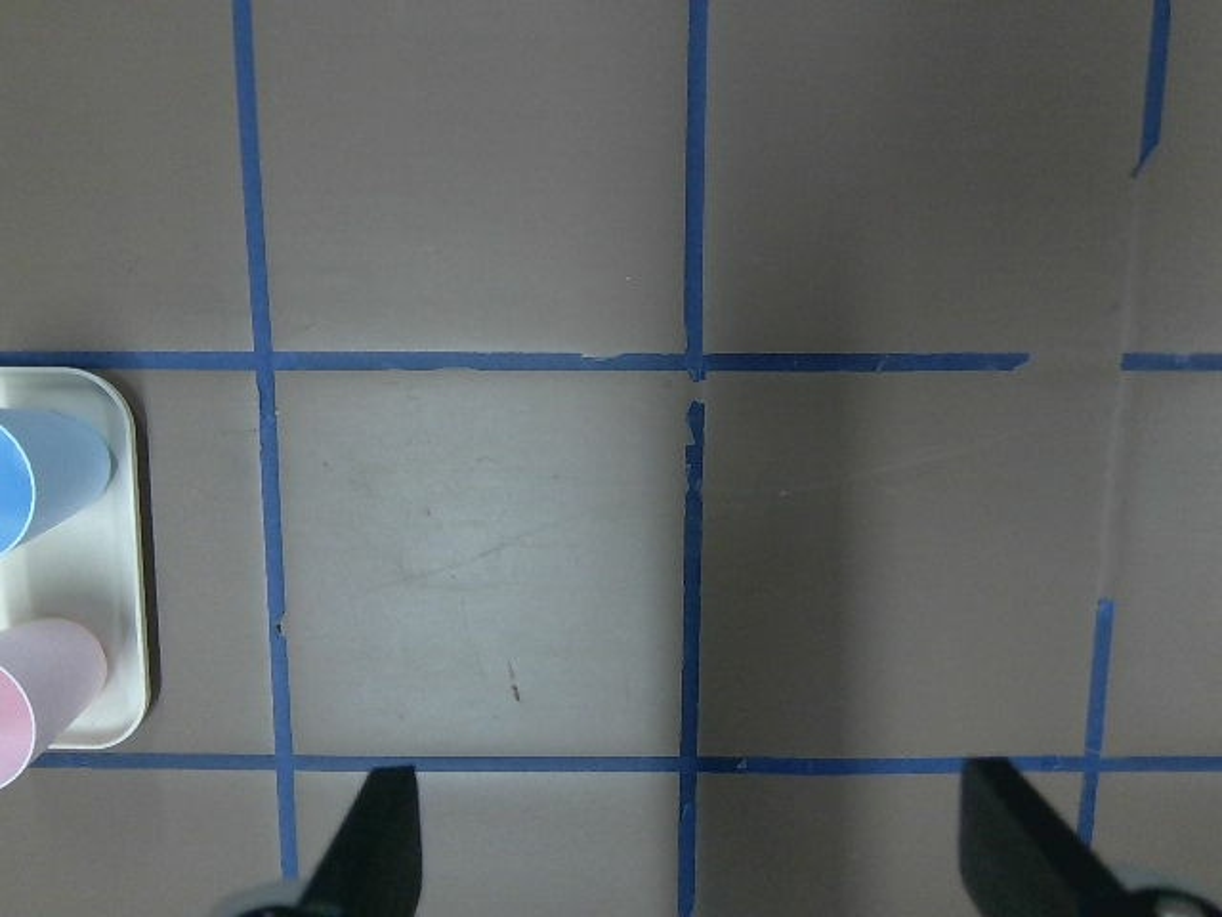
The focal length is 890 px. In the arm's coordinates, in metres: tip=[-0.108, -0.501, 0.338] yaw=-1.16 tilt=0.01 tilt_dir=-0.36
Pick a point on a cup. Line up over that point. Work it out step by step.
Cup: pixel (52, 663)
Where the gripper would land: (639, 497)
Error right in the picture ≈ -0.312 m
Error up in the picture ≈ -0.073 m
Picture right, in the arm's axes = (cos(yaw), sin(yaw)) = (cos(-1.16), sin(-1.16)) = (0.399, -0.917)
Picture up, in the arm's axes = (-sin(yaw), cos(yaw)) = (0.917, 0.399)
Move = error right × picture right + error up × picture up = -0.312 × (0.399, -0.917) + (-0.073) × (0.917, 0.399) = (-0.191, 0.257) m
Goal = tip + move = (-0.108, -0.501) + (-0.191, 0.257) = (-0.299, -0.244) m
Distance to move = √((-0.191)² + 0.257²) = 0.320 m
Lined up already (within 0.02 m)? 0.320 ≥ 0.02, so no
